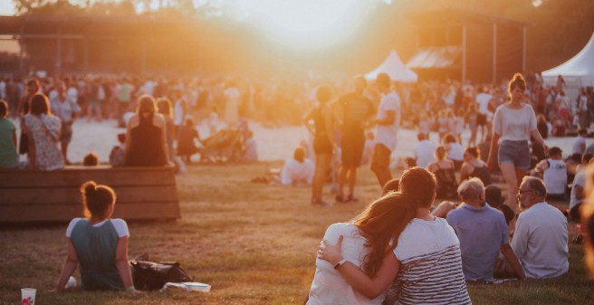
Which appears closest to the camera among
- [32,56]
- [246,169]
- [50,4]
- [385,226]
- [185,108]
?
[385,226]

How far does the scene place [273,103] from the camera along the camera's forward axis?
39.8 metres

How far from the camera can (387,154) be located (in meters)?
12.8

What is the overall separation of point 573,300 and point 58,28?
151 feet

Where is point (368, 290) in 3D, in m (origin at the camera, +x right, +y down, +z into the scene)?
(0.37, 0.71, 4.51)

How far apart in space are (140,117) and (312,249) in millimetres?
3384

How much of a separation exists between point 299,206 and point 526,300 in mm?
7548

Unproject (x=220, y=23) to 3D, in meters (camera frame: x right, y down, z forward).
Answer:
(-4.70, -7.96, 53.84)

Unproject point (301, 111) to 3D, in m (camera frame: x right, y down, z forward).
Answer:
(0.19, -1.88, 40.41)

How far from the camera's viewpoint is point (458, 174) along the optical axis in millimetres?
17844

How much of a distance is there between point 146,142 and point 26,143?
1.64 metres

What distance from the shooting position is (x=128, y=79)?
41250mm

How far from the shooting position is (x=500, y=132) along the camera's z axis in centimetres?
1002

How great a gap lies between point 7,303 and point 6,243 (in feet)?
12.6

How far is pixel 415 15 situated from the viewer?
52469 millimetres

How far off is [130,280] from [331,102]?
7.24 m

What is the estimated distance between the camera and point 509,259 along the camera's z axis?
304 inches

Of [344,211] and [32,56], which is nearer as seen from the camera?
[344,211]

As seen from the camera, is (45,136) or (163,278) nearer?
(163,278)

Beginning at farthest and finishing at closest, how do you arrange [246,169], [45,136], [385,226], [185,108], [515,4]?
[515,4]
[185,108]
[246,169]
[45,136]
[385,226]

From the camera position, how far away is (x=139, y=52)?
5662cm

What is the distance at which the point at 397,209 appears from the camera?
4504mm

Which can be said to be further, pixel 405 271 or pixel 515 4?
pixel 515 4
